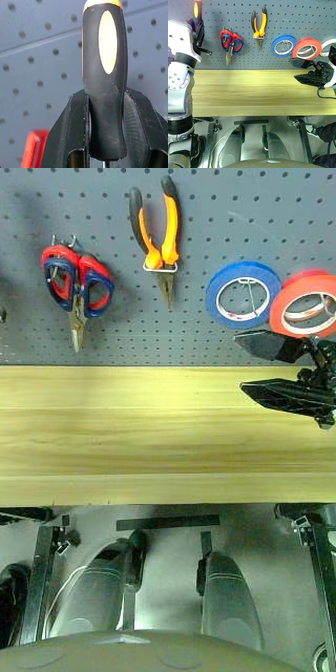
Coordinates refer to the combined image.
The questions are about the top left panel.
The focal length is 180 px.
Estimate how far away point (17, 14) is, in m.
0.176
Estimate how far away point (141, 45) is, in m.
0.194
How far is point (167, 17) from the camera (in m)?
0.190
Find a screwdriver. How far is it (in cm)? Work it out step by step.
Position in the image: (105, 77)
Endpoints: (85, 90), (125, 89)
Size in pixels = √((125 - 85)² + (90 - 89)²) = 40 px
True size ≈ 2.1 cm
Depth = focal length × true size / size in pixels = 180 × 2.1 / 40 = 9.4 cm
